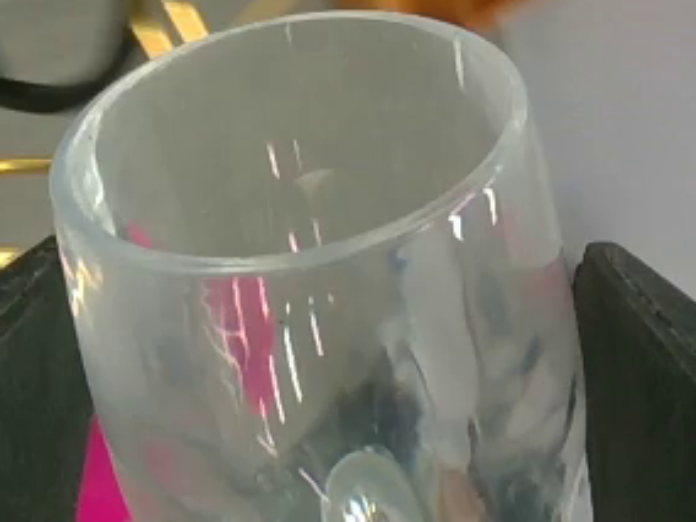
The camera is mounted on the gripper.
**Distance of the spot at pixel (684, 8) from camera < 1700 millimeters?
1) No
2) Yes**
2

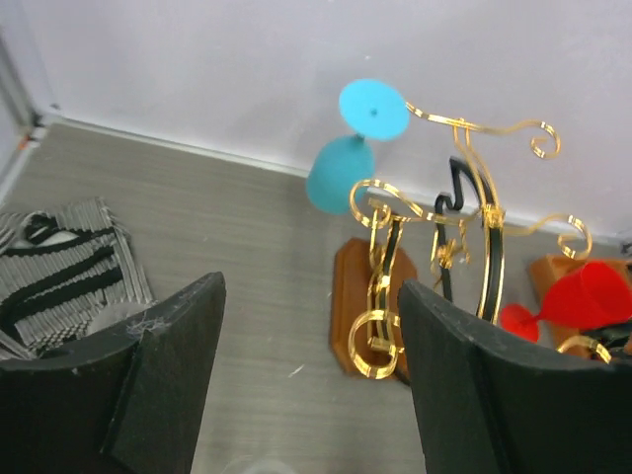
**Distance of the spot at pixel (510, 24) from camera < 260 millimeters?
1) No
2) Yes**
1

